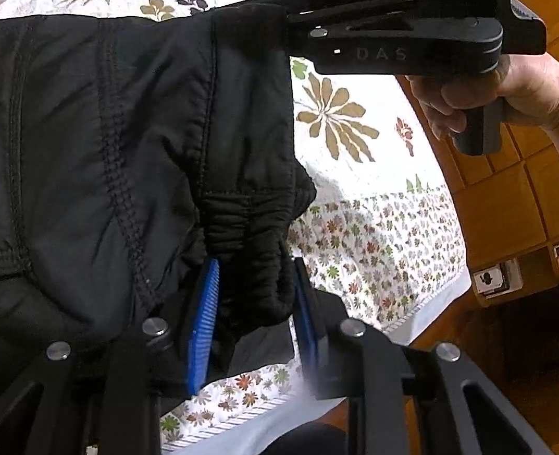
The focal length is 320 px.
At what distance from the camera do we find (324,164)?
36.1cm

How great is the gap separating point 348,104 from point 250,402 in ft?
1.296

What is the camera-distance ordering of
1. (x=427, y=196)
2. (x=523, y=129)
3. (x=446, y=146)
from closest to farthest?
(x=427, y=196) < (x=523, y=129) < (x=446, y=146)

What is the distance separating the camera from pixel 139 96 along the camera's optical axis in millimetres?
132

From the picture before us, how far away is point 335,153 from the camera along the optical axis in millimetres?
380

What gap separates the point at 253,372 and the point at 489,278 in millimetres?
1634

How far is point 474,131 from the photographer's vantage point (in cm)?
17.3

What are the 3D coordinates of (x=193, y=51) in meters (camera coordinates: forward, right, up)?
(0.132, -0.040, 0.082)

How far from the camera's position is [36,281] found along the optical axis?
0.117 m

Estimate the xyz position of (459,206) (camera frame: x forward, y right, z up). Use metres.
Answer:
(1.419, 0.899, 0.081)

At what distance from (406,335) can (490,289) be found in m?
1.430

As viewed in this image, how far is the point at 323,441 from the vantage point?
267 millimetres

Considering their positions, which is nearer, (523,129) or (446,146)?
(523,129)

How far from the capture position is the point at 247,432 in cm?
23.4

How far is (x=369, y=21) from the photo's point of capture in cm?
11.0

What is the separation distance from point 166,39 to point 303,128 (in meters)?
0.243

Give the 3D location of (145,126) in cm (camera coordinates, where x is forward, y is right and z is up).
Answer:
(13.6, -6.3, 4.7)

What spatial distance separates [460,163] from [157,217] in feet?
5.153

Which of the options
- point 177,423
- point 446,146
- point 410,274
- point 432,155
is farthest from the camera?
point 446,146

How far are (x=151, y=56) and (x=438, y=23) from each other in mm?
133

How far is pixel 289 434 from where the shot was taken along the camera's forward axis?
0.269 meters

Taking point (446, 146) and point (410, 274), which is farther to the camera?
point (446, 146)

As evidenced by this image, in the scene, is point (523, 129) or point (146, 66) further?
point (523, 129)
